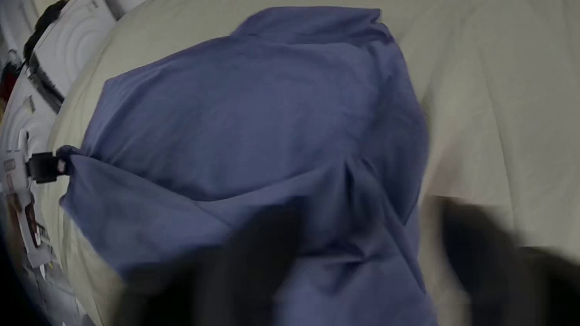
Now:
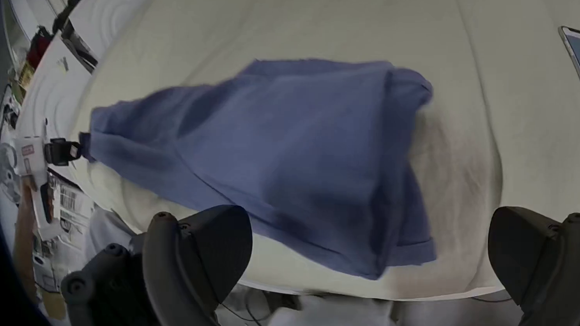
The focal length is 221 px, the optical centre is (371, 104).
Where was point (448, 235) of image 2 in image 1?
out of view
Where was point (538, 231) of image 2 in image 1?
on the gripper
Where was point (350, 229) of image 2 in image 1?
out of view
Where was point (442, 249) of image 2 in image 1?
out of view
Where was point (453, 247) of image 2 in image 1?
out of view
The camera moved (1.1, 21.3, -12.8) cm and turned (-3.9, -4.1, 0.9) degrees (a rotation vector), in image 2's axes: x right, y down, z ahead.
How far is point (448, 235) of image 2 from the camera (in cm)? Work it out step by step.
Match in image 1: out of view, so can't triangulate
Estimated depth: about 14.4 cm
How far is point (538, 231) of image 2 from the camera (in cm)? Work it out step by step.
Match in image 1: it moves with the camera, so can't triangulate
Estimated depth: about 6.1 cm
